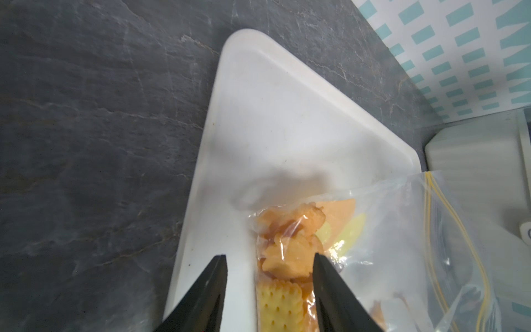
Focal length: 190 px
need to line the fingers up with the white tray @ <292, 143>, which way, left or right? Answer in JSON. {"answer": "right"}
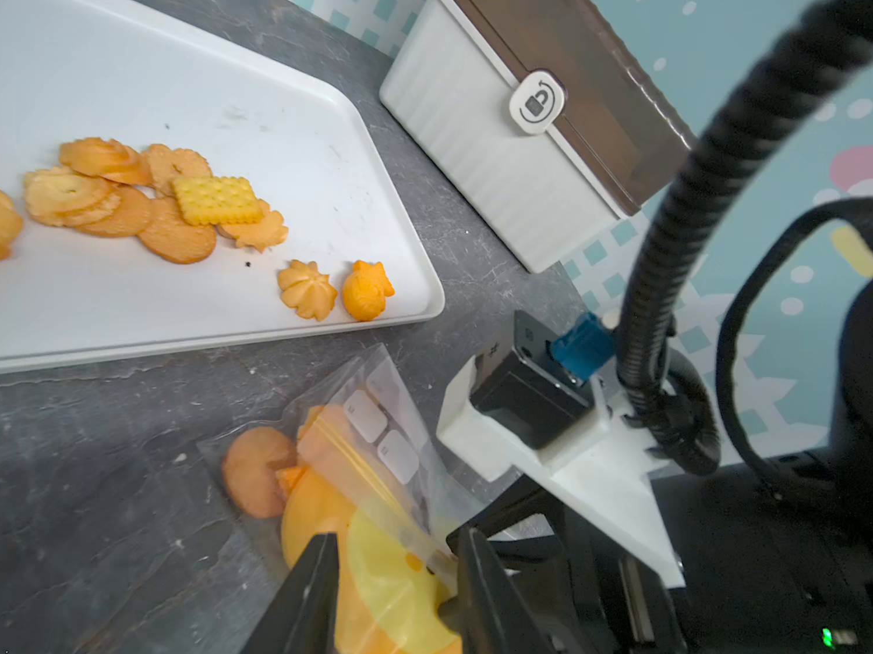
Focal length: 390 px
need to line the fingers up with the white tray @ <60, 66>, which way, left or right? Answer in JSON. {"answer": "left"}
